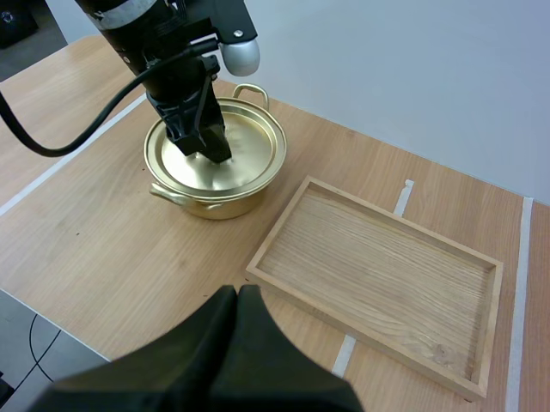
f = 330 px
Q1. To move the wooden tray seen at <411, 292> to the centre of the picture, should it be slid left or right?
A1. Left.

Q2. Pulling the wooden tray seen at <411, 292> to centre it in the picture: is the leading edge its left or right side?
A2. Left.

